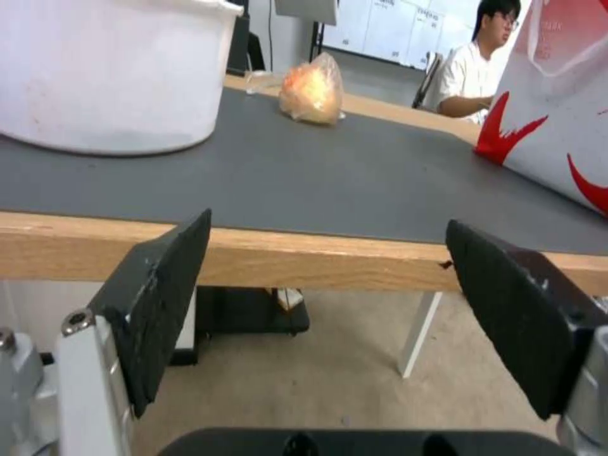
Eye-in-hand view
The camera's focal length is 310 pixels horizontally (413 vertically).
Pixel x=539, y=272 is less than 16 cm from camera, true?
yes

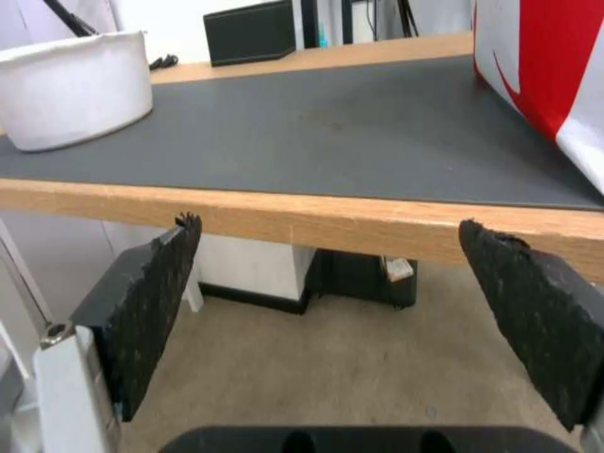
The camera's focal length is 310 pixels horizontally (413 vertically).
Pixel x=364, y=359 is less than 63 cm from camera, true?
no

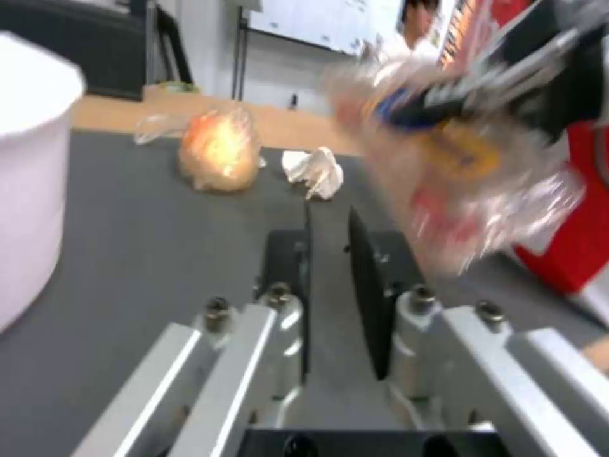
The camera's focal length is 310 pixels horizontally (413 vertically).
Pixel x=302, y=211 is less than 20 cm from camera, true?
no

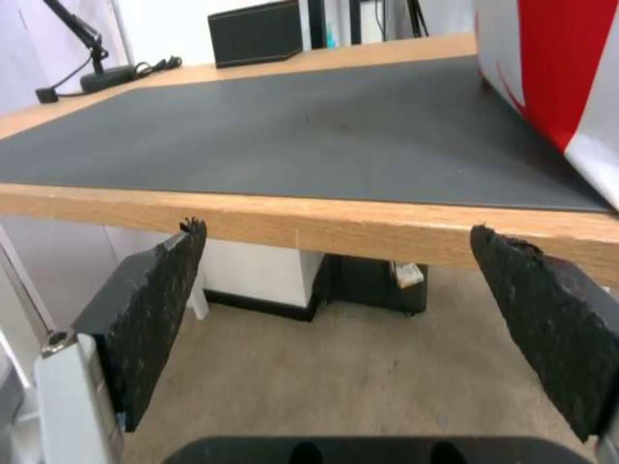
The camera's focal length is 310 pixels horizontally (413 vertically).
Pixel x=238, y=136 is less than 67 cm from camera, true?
yes

